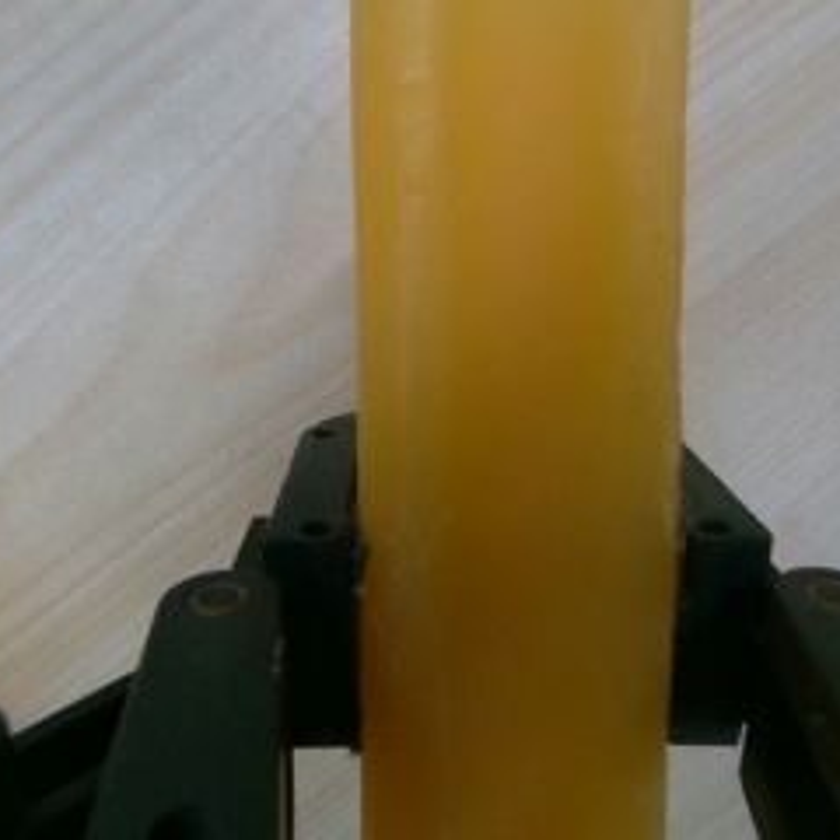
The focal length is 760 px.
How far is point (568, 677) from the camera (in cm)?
7.2
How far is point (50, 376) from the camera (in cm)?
15.6
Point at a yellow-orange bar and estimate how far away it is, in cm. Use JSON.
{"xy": [516, 92], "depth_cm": 6.5}
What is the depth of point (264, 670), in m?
0.06
